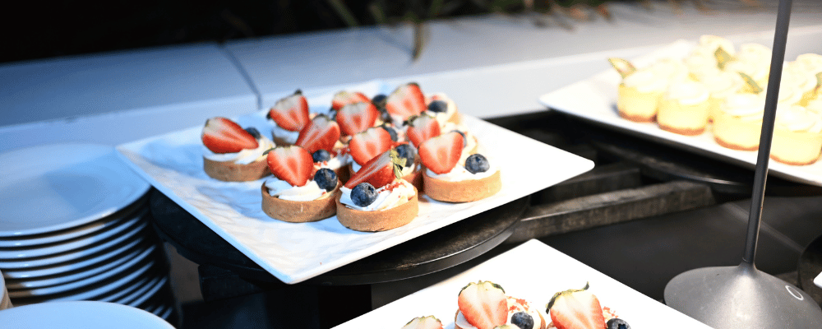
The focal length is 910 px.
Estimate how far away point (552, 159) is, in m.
0.783
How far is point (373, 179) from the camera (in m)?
0.707
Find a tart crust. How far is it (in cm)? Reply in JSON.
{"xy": [377, 216], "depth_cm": 68.4}
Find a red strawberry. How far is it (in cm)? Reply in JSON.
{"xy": [226, 136], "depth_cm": 80.0}
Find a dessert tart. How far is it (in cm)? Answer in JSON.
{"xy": [377, 196], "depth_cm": 69.4}
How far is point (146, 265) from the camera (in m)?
0.780
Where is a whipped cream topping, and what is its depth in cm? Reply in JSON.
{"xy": [382, 196], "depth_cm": 69.3}
